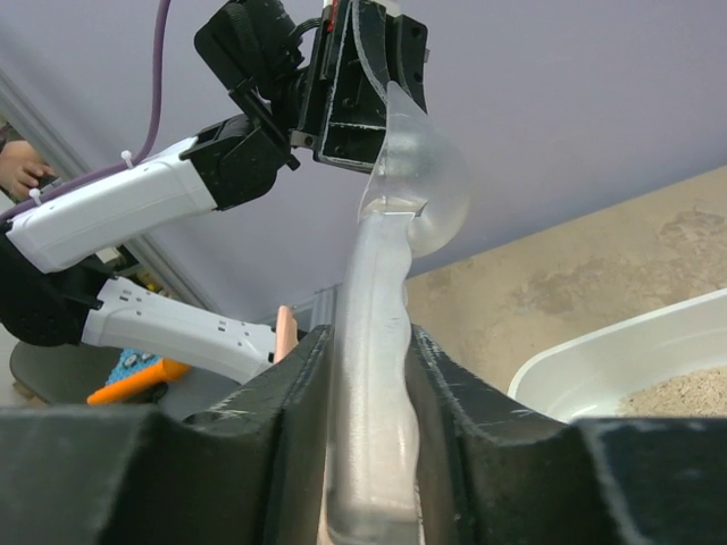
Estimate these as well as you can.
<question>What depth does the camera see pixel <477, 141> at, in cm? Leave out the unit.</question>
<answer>67.0</answer>
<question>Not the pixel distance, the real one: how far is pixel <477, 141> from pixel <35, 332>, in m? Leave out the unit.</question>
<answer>0.598</answer>
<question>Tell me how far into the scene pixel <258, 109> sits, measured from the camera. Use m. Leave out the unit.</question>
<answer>0.345</answer>
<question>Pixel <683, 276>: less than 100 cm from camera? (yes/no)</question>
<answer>yes</answer>
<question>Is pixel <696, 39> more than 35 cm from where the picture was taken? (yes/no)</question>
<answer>yes</answer>
